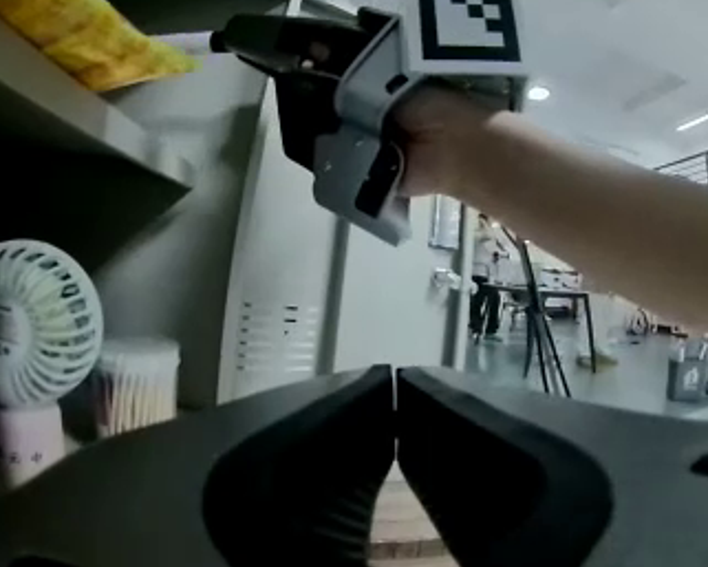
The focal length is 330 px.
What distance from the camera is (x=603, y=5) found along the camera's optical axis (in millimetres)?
1243

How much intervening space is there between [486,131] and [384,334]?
0.792 feet

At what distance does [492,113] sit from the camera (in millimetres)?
146

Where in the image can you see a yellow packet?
[78,23]

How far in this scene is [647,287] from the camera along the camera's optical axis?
0.137 m

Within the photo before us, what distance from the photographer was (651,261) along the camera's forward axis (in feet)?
0.420

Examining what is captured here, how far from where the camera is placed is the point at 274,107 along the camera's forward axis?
274 millimetres

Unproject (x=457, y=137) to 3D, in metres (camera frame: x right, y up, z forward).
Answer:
(0.053, 0.074, 0.153)

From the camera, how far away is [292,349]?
31.7cm

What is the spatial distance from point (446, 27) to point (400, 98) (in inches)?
1.70

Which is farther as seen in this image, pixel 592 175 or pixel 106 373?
pixel 106 373

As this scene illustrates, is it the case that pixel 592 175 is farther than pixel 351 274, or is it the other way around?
pixel 351 274

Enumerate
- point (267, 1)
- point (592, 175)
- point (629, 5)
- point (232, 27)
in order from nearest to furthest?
1. point (592, 175)
2. point (232, 27)
3. point (267, 1)
4. point (629, 5)

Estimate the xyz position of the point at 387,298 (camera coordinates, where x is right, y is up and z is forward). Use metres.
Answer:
(0.034, -0.016, 0.344)

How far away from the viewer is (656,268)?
5.04 inches

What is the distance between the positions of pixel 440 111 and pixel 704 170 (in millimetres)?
4717

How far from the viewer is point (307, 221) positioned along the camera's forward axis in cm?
30.5

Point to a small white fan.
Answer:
(25,323)

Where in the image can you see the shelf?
[47,102]

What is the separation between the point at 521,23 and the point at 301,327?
0.292 m
